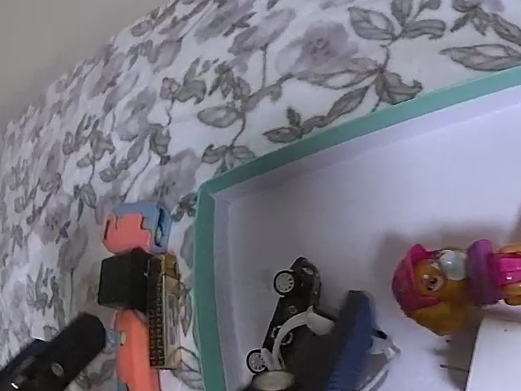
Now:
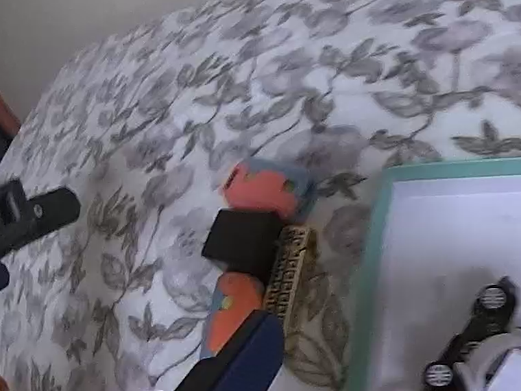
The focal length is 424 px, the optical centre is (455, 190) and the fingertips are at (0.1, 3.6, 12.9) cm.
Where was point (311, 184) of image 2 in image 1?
[162, 214]
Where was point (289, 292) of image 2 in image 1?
[161, 315]
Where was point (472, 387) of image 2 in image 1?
[270, 369]
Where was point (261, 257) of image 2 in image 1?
[135, 291]
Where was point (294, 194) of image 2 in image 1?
[149, 228]
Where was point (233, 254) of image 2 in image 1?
[116, 295]
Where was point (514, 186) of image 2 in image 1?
[313, 165]
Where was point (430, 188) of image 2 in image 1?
[244, 189]
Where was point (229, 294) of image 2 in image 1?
[124, 330]
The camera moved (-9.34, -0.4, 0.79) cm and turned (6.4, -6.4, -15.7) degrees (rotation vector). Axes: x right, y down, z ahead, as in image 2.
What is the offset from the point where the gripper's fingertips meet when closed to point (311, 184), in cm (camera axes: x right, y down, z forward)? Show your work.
Same point in image 1: (162, 214)
Lens distortion: too large to triangulate
Estimated depth ≈ 27.7 cm
Right of the camera ≈ -9.8 cm
Down from the camera ≈ -0.4 cm
Offset = (right, down, depth) - fingertips = (-9.8, -0.4, 27.7) - (0.1, 3.6, 12.9) = (-9.9, -4.0, 14.8) cm
Between the fingers? no
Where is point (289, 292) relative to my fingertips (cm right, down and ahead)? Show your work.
Same point in image 1: (161, 315)
Lens distortion: too large to triangulate
Estimated depth ≈ 23.3 cm
Right of the camera ≈ -9.9 cm
Down from the camera ≈ 6.1 cm
Offset = (right, down, depth) - fingertips = (-9.9, 6.1, 23.3) - (0.1, 3.6, 12.9) = (-10.0, 2.5, 10.4) cm
Between the fingers? no
